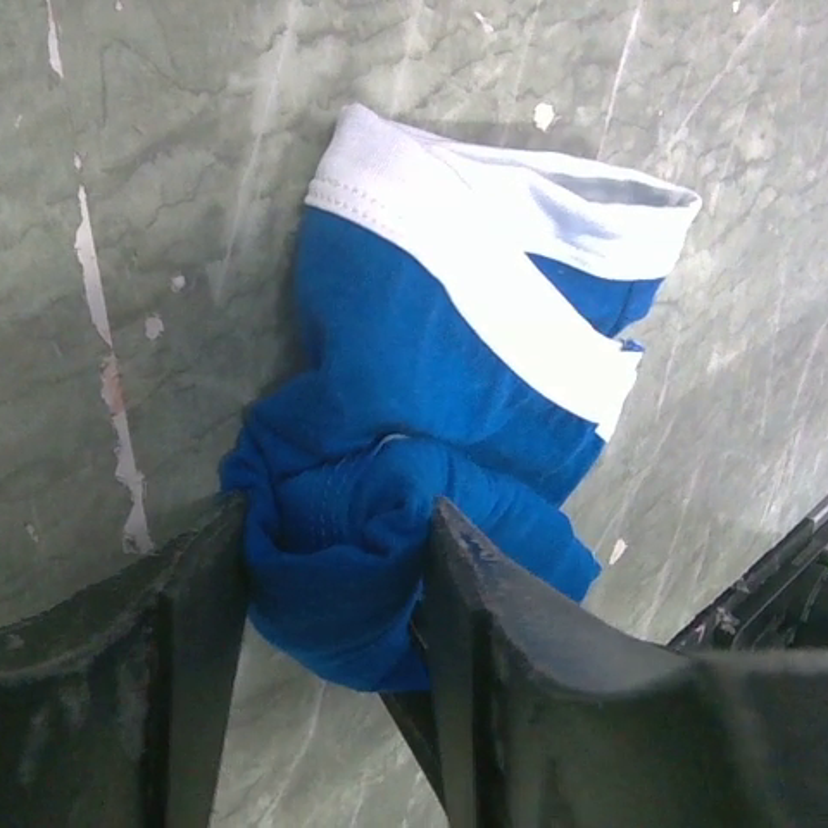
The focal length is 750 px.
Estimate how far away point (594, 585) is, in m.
0.27
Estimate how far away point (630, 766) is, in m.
0.05
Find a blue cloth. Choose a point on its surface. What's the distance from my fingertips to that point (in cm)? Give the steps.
Where the fingertips would meet: at (331, 506), depth ≈ 14.9 cm
Blue cloth: at (407, 423), depth ≈ 14.8 cm
Ahead = object depth - fingertip depth = 14.8 - 14.9 = -0.1 cm
Right of the fingertips ≈ 1.5 cm
Down from the fingertips ≈ -1.7 cm
Straight-line distance = sqrt(ahead^2 + right^2 + down^2) = sqrt((-0.1)^2 + 1.5^2 + (-1.7)^2) = 2.3 cm
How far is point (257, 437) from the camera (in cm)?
14.6
